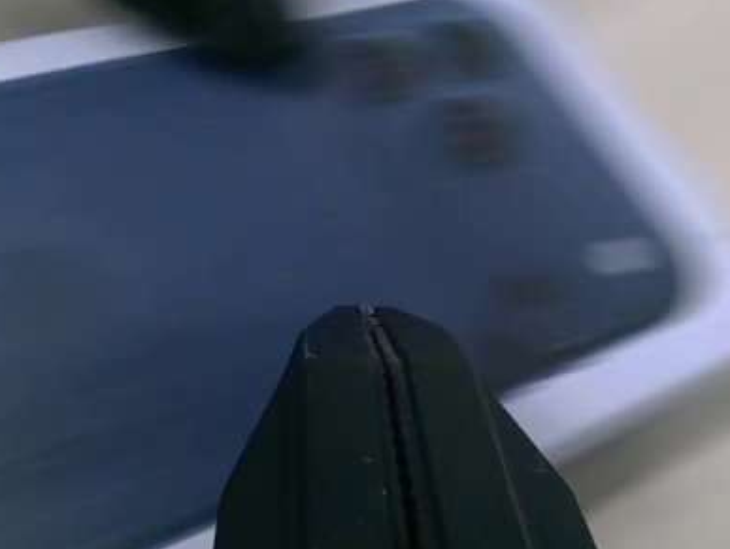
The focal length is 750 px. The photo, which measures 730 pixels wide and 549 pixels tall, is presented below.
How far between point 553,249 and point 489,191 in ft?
0.05

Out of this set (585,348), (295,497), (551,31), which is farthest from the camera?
(551,31)

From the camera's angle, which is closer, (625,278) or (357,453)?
(357,453)

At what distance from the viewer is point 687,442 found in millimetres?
148

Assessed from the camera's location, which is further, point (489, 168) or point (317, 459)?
point (489, 168)

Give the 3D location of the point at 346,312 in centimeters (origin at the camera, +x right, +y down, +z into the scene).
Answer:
(-0.2, 0.4, 8.7)

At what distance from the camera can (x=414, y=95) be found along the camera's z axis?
5.39 inches

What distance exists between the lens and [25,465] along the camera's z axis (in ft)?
0.28

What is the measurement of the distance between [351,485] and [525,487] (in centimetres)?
1.6

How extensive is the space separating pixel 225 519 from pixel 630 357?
7.7 centimetres

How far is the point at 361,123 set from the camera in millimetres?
130

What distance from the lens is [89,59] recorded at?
12.3 centimetres

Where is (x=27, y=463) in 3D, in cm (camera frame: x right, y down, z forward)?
(-4.0, 2.2, 8.5)

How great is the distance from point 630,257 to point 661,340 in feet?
0.05

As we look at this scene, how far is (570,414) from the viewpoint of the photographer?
11.2 cm

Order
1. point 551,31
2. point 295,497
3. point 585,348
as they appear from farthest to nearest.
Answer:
point 551,31, point 585,348, point 295,497

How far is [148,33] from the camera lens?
132 millimetres

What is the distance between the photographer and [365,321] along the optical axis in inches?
3.36

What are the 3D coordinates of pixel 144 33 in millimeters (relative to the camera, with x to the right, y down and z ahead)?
(-40, -44, 132)

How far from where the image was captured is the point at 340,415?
0.228 feet

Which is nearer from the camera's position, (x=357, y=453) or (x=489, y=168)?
(x=357, y=453)

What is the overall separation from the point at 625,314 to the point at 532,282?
15mm
